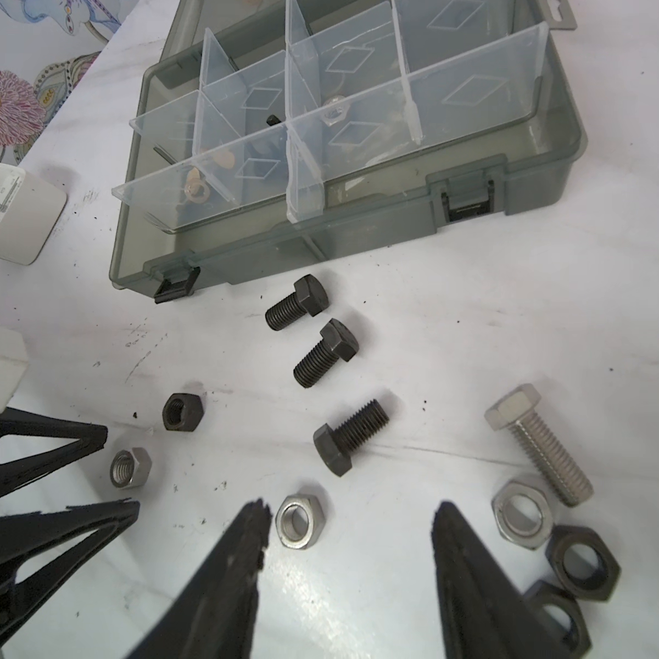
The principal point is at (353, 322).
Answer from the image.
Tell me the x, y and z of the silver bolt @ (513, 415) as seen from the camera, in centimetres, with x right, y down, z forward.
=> 7.7, 4.4, 16.7
